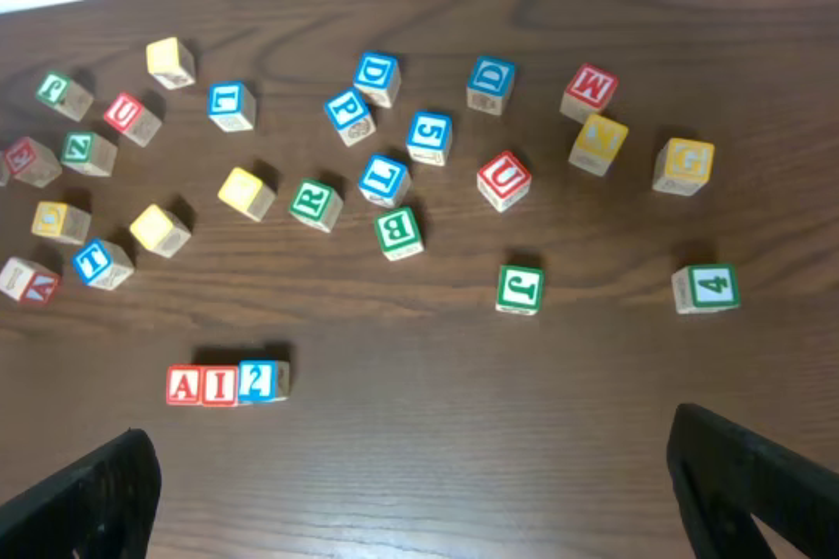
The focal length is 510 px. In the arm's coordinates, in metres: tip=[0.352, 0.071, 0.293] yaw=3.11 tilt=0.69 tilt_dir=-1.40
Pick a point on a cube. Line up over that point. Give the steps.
Cube: at (521, 280)
Spot straight below the gripper: (461, 419)
Offset right in the image ≈ 0.046 m
Offset up in the image ≈ 0.098 m
Image right, in the arm's axes = (cos(yaw), sin(yaw)) = (cos(3.11), sin(3.11)) = (-1.000, 0.032)
Image up, in the arm's axes = (-sin(yaw), cos(yaw)) = (-0.032, -1.000)
Move = offset right × image right + offset up × image up = 0.046 × (-1.000, 0.032) + 0.098 × (-0.032, -1.000) = (-0.049, -0.097) m
Target = tip + move = (0.352, 0.071) + (-0.049, -0.097) = (0.303, -0.026) m
Distance to move = √((-0.049)² + (-0.097)²) = 0.109 m
Lined up already (within 0.02 m)? 0.109 ≥ 0.02, so no
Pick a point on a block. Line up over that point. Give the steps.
Block: at (600, 138)
Spot straight below the gripper: (461, 419)
Offset right in the image ≈ 0.110 m
Offset up in the image ≈ 0.205 m
Image right, in the arm's axes = (cos(yaw), sin(yaw)) = (cos(3.11), sin(3.11)) = (-1.000, 0.032)
Image up, in the arm's axes = (-sin(yaw), cos(yaw)) = (-0.032, -1.000)
Move = offset right × image right + offset up × image up = 0.110 × (-1.000, 0.032) + 0.205 × (-0.032, -1.000) = (-0.117, -0.201) m
Target = tip + move = (0.352, 0.071) + (-0.117, -0.201) = (0.235, -0.130) m
Distance to move = √((-0.117)² + (-0.201)²) = 0.233 m
Lined up already (within 0.02 m)? 0.233 ≥ 0.02, so no
